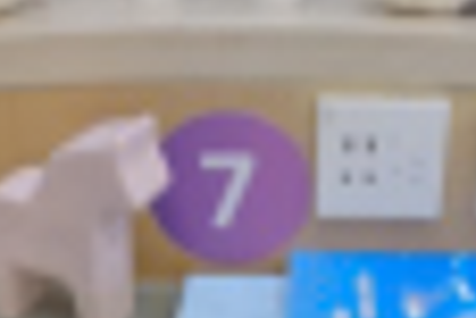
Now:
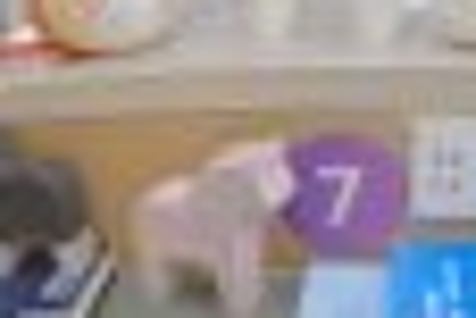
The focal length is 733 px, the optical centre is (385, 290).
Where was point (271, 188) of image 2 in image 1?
[140, 179]
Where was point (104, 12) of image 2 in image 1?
out of view
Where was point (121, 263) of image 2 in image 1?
out of view
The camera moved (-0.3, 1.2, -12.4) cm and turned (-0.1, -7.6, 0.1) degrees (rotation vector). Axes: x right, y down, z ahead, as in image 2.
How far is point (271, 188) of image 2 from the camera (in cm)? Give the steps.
Match in image 1: (140, 179)
Lens distortion: too large to triangulate
Depth: about 55.7 cm
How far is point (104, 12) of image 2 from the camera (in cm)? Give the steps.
Match in image 1: out of view, so can't triangulate
Depth: about 60.7 cm
